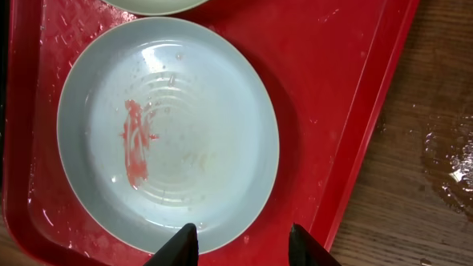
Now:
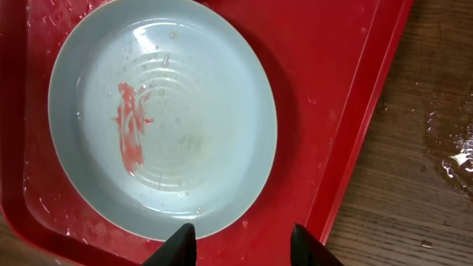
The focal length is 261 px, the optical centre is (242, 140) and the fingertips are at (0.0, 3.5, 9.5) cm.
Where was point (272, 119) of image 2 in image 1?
[274, 139]
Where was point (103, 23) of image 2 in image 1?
[113, 43]
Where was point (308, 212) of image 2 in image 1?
[309, 229]
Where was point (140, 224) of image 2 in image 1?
[142, 238]
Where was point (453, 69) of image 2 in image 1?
[448, 93]
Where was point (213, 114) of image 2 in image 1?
[217, 132]
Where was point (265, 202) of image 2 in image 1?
[267, 219]
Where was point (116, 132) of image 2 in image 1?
[122, 147]
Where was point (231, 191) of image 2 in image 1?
[233, 208]
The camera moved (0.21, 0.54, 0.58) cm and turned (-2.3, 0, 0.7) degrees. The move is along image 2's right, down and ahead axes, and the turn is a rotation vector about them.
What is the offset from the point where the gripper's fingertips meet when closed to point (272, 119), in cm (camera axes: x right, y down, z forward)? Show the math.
Match in image 1: (274, 139)
Lens distortion: small
Without the rotation = (274, 139) rotated by (2.3, 0, -0.7) degrees = (274, 128)
Disparity in y = 128 - 119 = 9 px, too small to triangulate
Depth ≈ 18.4 cm
Right of the camera = (x - centre x) * depth / focal length = (272 - 242) * 18.4 / 261 = 2.1 cm
Down from the camera = (y - centre y) * depth / focal length = (119 - 140) * 18.4 / 261 = -1.5 cm
Offset = (right, down, depth) - fingertips = (2.1, -1.5, 18.4) - (0.0, 3.5, 9.5) = (2.1, -5.0, 8.9) cm
Would the fingertips close on that exact spot? no
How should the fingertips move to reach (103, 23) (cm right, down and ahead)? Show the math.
Match in image 1: (113, 43)
Lens distortion: small
Without the rotation = (113, 43) rotated by (2.3, 0, -0.7) degrees = (110, 33)
Disparity in y = 33 - 23 = 10 px
Pixels from centre = 33 - 140 = -107 px
Depth = (focal length * move down - pixels from centre * move ahead) / disparity = (261 * 0.54 - (-107) * 0.58) / 10 = (140.94 - (-62.06)) / 10 = 203 / 10 = 20.3 cm
Right of the camera ≈ -11.0 cm
Down from the camera ≈ -9.2 cm
Offset = (right, down, depth) - fingertips = (-11.0, -9.2, 20.3) - (0.0, 3.5, 9.5) = (-11.0, -12.7, 10.8) cm
Would the fingertips close on that exact spot? no
